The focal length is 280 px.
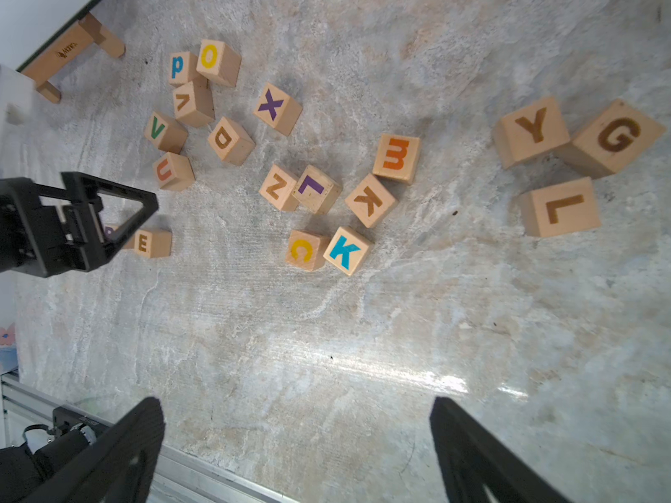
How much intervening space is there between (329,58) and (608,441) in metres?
0.356

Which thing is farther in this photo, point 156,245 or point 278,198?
point 156,245

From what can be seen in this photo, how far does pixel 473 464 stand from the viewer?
0.257 feet

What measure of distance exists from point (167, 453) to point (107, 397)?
13.6 cm

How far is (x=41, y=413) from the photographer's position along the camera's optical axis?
0.467 m

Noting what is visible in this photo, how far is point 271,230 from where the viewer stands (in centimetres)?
29.4

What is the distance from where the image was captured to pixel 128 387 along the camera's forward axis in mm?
383

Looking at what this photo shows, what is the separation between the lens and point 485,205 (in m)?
0.236

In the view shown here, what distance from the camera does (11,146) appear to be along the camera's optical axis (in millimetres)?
440

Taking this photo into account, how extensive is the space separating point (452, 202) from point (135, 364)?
0.446 meters

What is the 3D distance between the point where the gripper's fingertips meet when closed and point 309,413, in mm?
229

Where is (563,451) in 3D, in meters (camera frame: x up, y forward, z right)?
(-0.139, 0.234, 0.168)

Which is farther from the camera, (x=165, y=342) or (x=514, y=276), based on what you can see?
(x=165, y=342)

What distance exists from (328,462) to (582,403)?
0.221 meters

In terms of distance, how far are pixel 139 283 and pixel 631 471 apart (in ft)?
1.658

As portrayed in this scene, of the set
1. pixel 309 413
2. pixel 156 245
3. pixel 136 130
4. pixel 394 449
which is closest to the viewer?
pixel 394 449

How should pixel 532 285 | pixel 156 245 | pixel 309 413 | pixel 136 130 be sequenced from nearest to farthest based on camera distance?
pixel 532 285, pixel 309 413, pixel 156 245, pixel 136 130

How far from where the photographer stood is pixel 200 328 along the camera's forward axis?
13.11 inches

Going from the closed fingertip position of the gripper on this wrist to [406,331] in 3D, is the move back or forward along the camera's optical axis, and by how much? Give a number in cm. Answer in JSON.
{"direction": "forward", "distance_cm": 16.6}

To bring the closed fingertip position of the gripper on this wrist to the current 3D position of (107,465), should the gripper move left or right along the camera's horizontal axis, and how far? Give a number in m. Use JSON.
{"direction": "left", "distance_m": 0.044}

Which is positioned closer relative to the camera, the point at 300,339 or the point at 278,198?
the point at 278,198

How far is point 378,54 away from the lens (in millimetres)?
251

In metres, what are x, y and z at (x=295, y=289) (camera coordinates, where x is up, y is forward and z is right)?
(-0.036, 0.290, -0.044)

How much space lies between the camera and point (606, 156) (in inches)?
7.44

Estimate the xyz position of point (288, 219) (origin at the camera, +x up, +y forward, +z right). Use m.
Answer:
(0.031, 0.287, -0.050)

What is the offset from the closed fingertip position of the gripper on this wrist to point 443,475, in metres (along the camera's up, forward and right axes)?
(-0.016, 0.000, 0.045)

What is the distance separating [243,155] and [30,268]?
196mm
